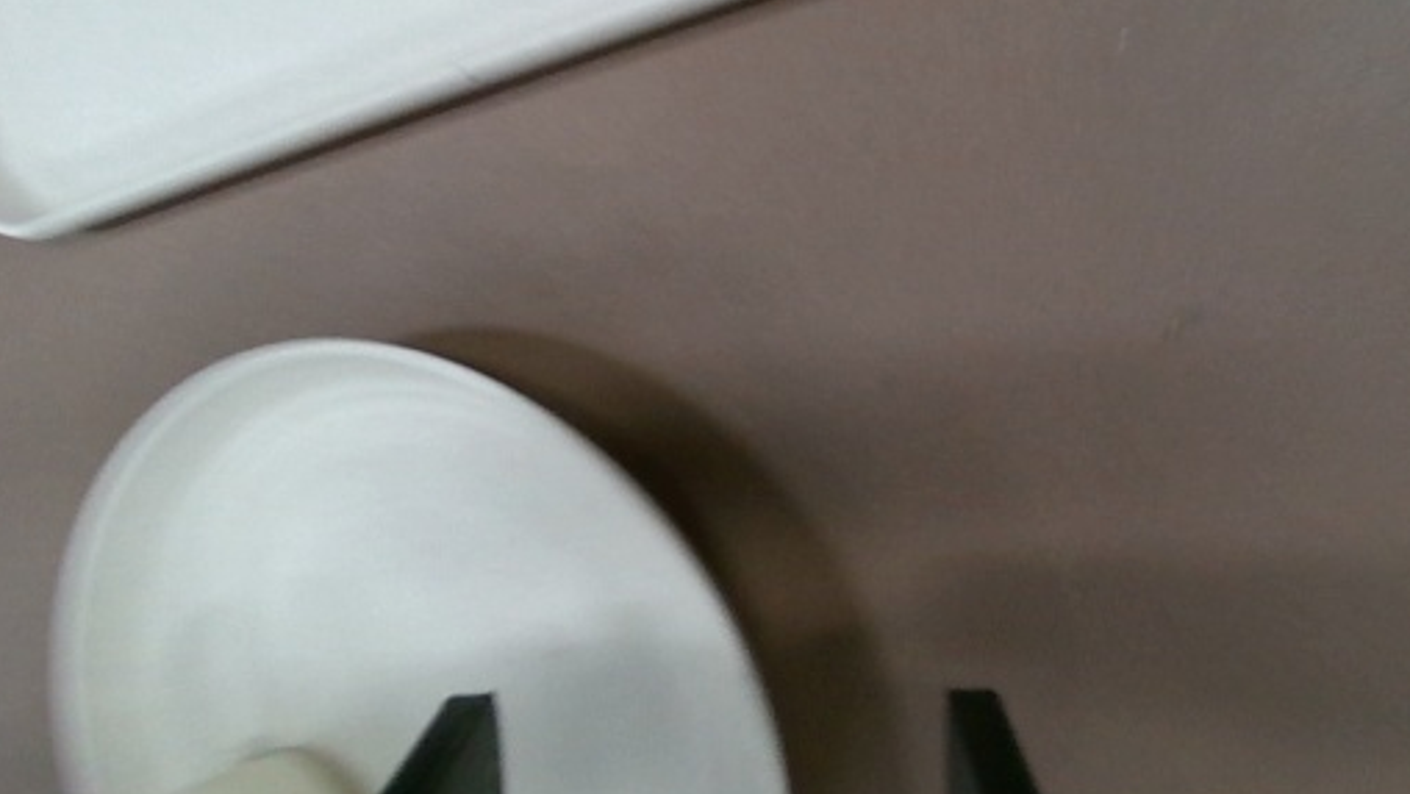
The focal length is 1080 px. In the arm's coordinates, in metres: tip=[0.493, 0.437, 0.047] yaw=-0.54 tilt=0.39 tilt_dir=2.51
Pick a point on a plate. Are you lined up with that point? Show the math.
Plate: pixel (345, 534)
Spot straight below the gripper: (842, 616)
Error right in the image ≈ -0.116 m
Error up in the image ≈ 0.011 m
Image right, in the arm's axes = (cos(yaw), sin(yaw)) = (cos(-0.54), sin(-0.54)) = (0.858, -0.514)
Image up, in the arm's axes = (-sin(yaw), cos(yaw)) = (0.514, 0.858)
Move = error right · image right + error up · image up = -0.116 · (0.858, -0.514) + 0.011 · (0.514, 0.858) = (-0.094, 0.069) m
Target = tip + move = (0.493, 0.437) + (-0.094, 0.069) = (0.399, 0.506) m
Length of the move = √((-0.094)² + 0.069²) = 0.117 m
Lined up (within 0.02 m)? 0.117 ≥ 0.02, so no
